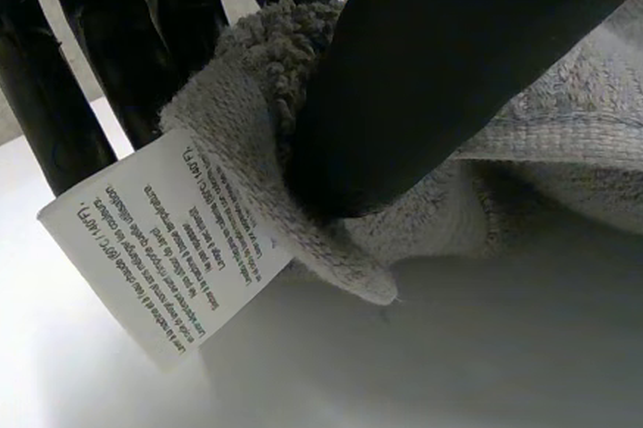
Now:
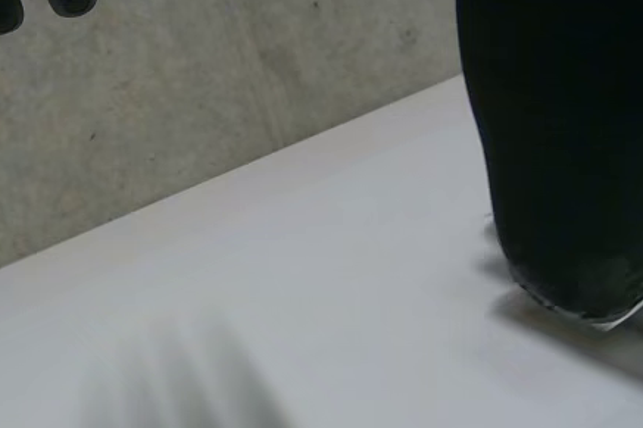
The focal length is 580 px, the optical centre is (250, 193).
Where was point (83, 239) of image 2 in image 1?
[5, 149]
